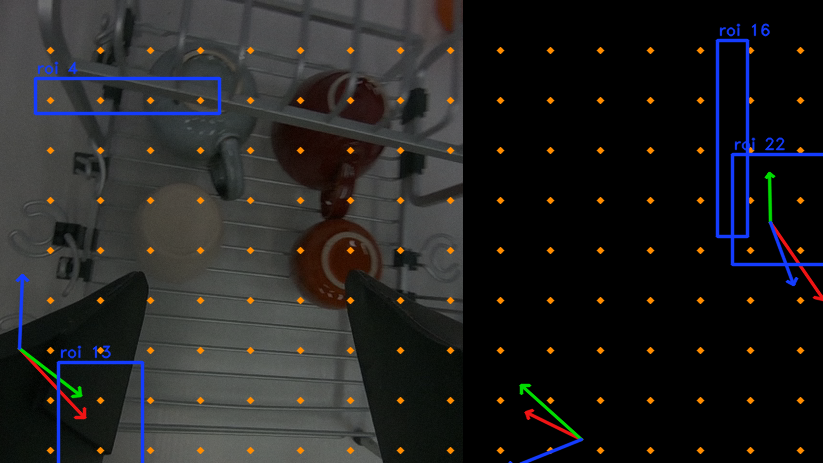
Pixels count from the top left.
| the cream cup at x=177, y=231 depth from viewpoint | 24.5 centimetres |
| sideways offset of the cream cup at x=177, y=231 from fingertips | left by 4.3 centimetres |
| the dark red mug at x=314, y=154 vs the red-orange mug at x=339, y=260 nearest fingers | the red-orange mug |
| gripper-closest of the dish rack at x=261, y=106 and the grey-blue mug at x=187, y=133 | the dish rack |
